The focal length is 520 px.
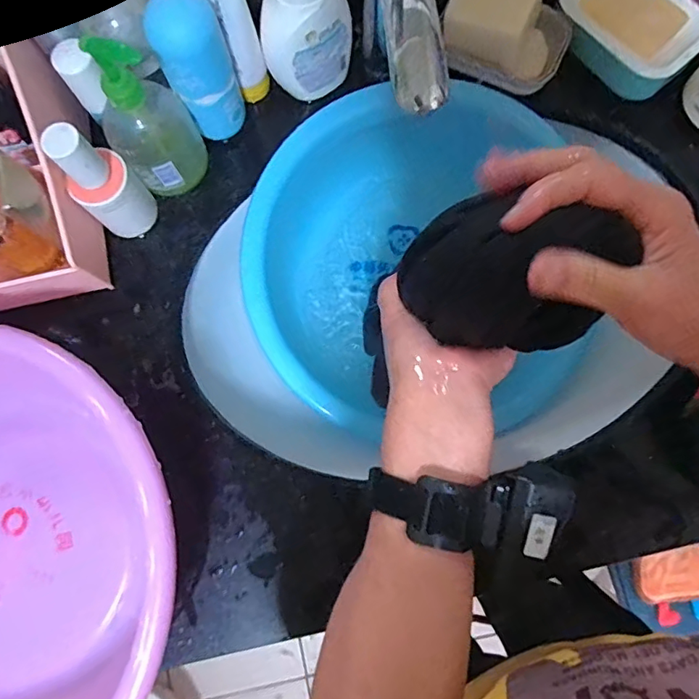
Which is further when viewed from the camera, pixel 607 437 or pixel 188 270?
pixel 188 270

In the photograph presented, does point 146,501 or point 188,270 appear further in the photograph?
point 188,270

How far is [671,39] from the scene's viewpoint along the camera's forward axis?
46.5 cm

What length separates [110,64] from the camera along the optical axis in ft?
1.214

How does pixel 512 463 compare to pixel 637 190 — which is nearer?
pixel 637 190

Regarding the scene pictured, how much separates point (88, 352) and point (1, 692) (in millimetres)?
268

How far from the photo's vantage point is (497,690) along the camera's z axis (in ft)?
0.795

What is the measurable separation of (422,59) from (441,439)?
0.274 m

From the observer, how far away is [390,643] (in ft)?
0.824

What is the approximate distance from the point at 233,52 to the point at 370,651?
1.493 feet

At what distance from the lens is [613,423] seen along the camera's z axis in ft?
1.421

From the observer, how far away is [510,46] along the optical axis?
0.444 metres

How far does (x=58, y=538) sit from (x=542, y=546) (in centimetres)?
38.2

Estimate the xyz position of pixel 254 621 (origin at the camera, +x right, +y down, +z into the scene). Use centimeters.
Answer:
(-7.5, 21.6, 41.0)

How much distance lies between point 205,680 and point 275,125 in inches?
46.86

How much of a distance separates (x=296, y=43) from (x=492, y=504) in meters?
0.396

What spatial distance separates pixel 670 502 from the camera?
0.419 metres

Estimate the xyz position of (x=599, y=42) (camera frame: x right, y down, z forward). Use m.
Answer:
(0.225, -0.277, 0.466)

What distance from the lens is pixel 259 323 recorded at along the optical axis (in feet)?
1.567

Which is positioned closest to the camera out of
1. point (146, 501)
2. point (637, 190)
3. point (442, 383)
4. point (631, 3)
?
point (637, 190)

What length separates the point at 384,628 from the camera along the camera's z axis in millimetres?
255

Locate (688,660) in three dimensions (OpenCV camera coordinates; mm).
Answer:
(146, 135, 223)

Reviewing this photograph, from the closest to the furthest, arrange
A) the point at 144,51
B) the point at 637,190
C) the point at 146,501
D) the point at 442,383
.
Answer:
1. the point at 637,190
2. the point at 442,383
3. the point at 146,501
4. the point at 144,51
